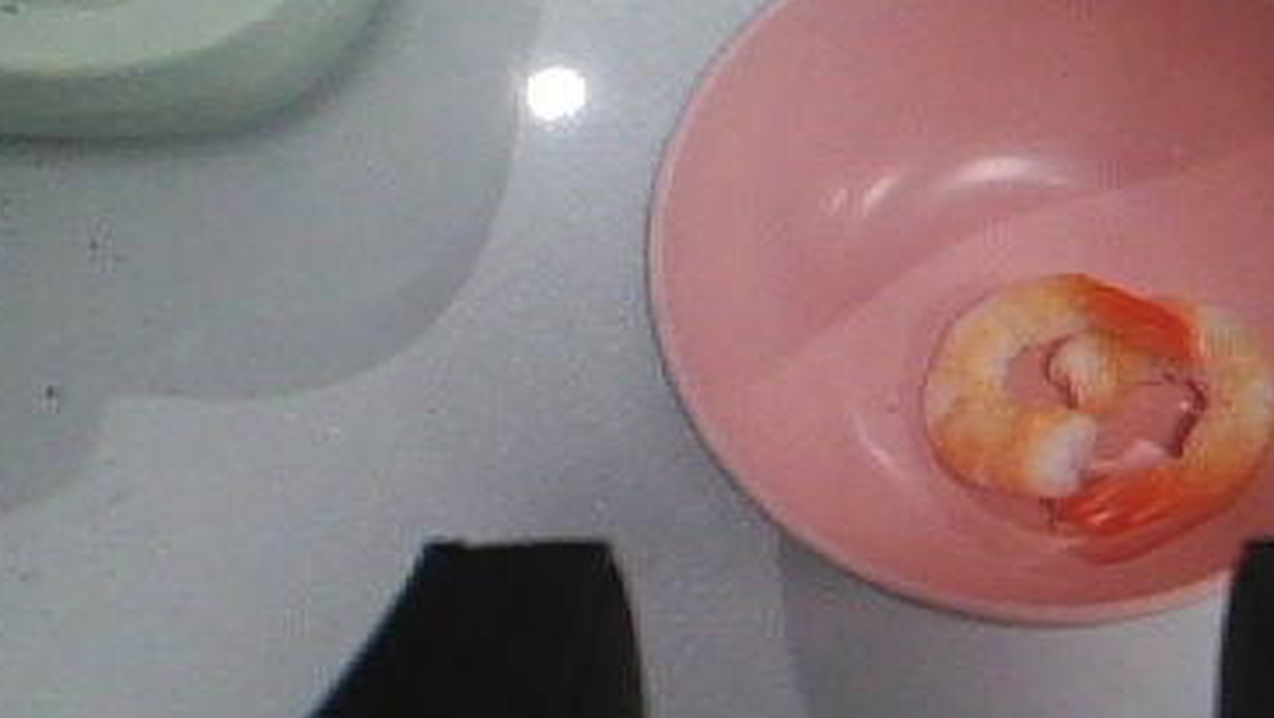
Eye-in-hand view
the pink bowl at (1034, 89) camera range (m) = 0.341
approx. length of the shrimp at (1013, 446) (m) = 0.046
required jaw opening for the shrimp at (1013, 446) (m) = 0.033
the shrimp at (1013, 446) z-depth (m) = 0.321
